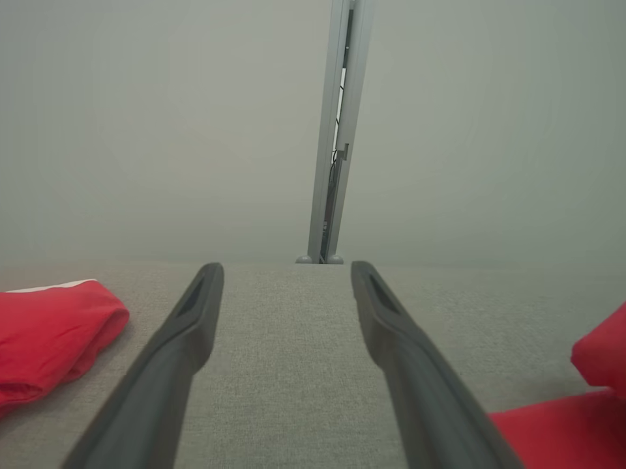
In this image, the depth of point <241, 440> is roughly 0.200 m.
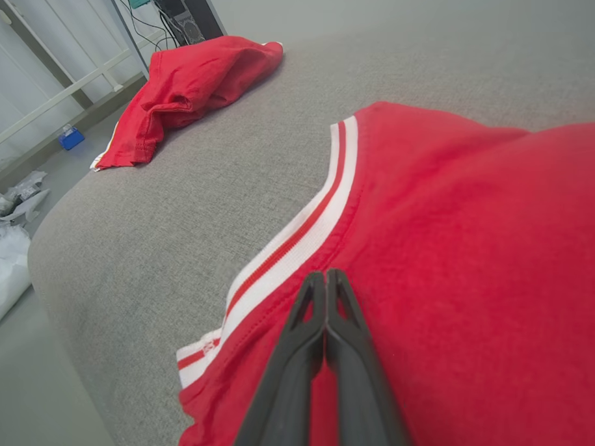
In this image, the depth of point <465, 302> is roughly 0.089 m.
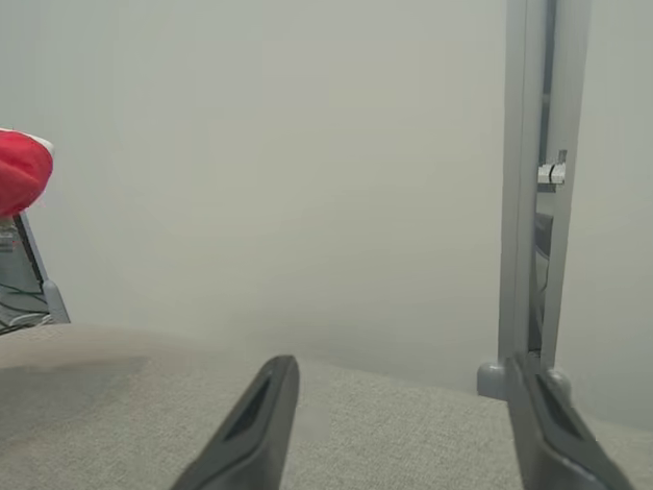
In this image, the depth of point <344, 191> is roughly 0.669 m.
